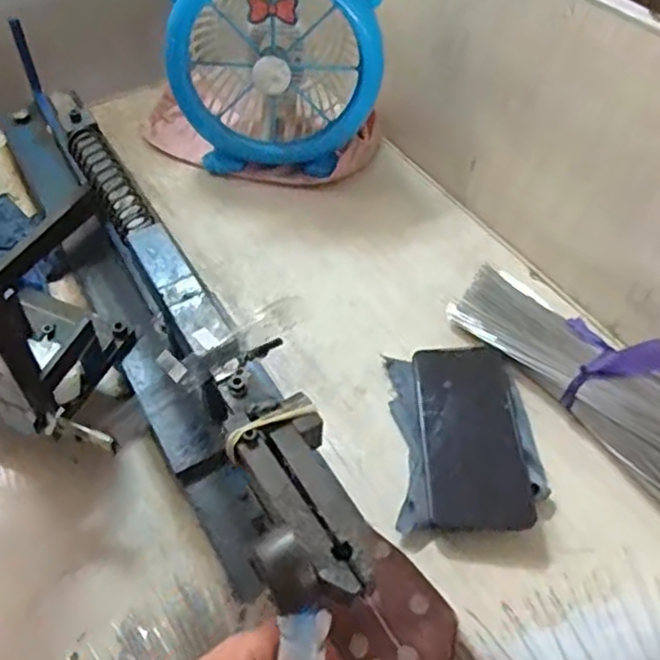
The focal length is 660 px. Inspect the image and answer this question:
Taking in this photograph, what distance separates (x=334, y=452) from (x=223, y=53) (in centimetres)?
49.3

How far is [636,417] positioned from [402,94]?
454 millimetres

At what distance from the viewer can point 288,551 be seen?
338 mm

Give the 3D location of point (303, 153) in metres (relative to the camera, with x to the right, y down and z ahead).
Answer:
(-0.031, -0.206, 0.751)

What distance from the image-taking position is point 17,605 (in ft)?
1.553

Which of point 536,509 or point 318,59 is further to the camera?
point 318,59

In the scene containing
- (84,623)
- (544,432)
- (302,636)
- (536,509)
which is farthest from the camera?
(544,432)

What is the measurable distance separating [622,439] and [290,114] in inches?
21.12

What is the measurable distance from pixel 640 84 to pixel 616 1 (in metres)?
0.066

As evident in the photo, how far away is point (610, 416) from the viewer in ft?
1.779

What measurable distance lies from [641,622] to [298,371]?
0.315m

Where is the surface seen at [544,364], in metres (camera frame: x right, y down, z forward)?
(0.189, 0.029, 0.598)

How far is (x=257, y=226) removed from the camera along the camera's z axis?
71.9cm

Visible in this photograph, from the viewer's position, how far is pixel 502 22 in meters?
0.603

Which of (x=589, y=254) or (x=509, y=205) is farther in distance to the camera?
(x=509, y=205)

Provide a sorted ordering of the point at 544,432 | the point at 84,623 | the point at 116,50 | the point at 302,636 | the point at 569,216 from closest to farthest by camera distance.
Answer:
1. the point at 302,636
2. the point at 84,623
3. the point at 544,432
4. the point at 569,216
5. the point at 116,50

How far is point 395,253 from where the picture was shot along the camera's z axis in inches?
27.55

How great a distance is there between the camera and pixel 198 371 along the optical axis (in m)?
0.410

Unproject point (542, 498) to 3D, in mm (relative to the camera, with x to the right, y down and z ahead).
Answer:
(164, 129, 532)

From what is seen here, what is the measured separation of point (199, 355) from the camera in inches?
16.18

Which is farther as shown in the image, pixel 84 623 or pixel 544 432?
pixel 544 432

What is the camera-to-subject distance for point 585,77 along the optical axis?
21.71 inches

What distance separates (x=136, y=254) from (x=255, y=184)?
324 mm
